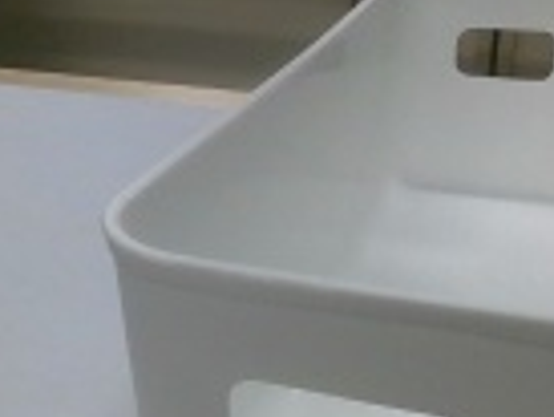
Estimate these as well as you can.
depth from camera for the spot at (10, 362)
Tell me briefly.
Somewhere near 283 mm.
Say whether the spot at (357, 87) is located less than 100 mm from the camera that shot this.
No
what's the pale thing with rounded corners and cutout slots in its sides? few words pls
an open plastic storage bin
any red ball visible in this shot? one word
No
Along the optical axis, what's the offset from the white bin located at (414, 305) to the spot at (143, 188)? Tell me briefly.
39 mm.
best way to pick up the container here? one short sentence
Grip it by the rim or through a cutout handle and keep it level.
